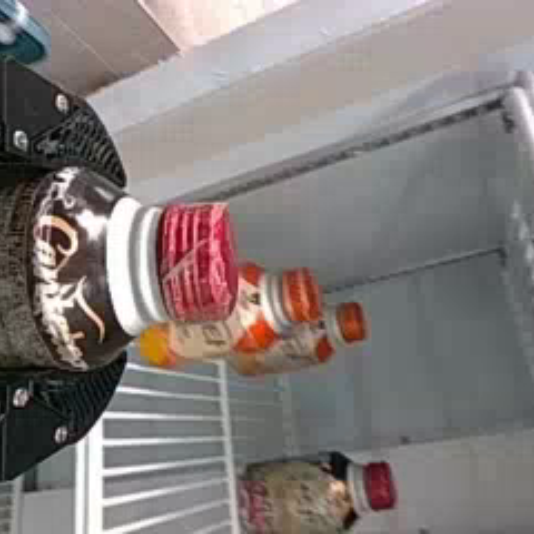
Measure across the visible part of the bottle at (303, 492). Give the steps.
Physical span ≈ 13.0 cm
Opposite edges: (239, 492), (394, 492)
Span in the image = 394 − 239 = 155 px
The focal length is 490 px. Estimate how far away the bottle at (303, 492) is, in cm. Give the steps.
Depth = focal length × physical span ÷ span in the image = 490 × 13.0 ÷ 155 = 41.1 cm
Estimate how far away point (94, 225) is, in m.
0.129
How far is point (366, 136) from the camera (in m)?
0.312
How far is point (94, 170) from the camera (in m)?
0.161
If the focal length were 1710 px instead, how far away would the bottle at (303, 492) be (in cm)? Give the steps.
Depth = focal length × physical span ÷ span in the image = 1710 × 13.0 ÷ 155 = 143.4 cm
